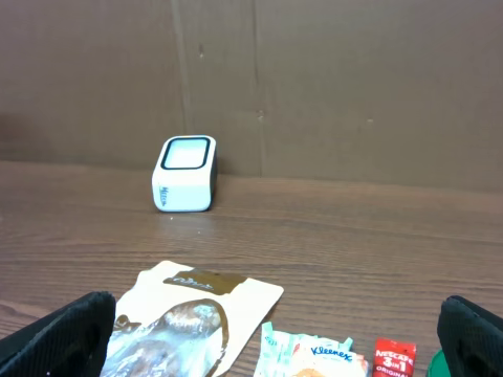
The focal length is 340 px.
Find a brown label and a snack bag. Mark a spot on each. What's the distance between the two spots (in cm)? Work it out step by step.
Brown label: pixel (219, 284), depth ≈ 37.3 cm
Snack bag: pixel (393, 352), depth ≈ 28.4 cm
Gap in the image plane ≈ 16.4 cm
Depth gap = 37.3 − 28.4 = 8.9 cm
Total distance = √(gap in the image plane² + depth gap²) = √(16.4² + 8.9²) = 18.7 cm
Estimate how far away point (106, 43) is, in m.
0.62
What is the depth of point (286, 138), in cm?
61.5
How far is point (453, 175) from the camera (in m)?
0.57
